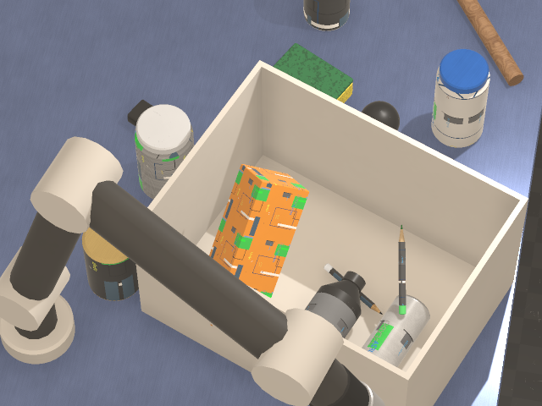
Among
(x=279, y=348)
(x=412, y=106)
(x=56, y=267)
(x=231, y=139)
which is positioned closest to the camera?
(x=279, y=348)

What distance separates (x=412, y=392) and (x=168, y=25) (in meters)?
0.755

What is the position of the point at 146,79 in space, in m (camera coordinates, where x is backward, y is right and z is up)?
(-3.175, -0.177, 0.176)

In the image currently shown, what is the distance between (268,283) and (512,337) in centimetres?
95.1

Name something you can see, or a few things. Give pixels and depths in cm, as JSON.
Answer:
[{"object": "pencil", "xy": [401, 273], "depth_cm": 290.7}]

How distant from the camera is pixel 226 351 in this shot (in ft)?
9.607

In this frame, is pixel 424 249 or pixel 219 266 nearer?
pixel 219 266

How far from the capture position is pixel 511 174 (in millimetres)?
3090

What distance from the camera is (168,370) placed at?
293.8cm

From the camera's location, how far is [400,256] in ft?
9.538

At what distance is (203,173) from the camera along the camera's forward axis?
291.7 cm

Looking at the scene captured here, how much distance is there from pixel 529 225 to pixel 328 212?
887mm

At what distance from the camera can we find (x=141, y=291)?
293.2 cm

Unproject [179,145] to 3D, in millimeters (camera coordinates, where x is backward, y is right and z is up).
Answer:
(-2958, -122, 76)

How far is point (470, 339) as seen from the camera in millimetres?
2922

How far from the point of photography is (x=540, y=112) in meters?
3.142

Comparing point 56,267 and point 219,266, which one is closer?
point 219,266

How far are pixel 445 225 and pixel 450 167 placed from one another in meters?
0.144
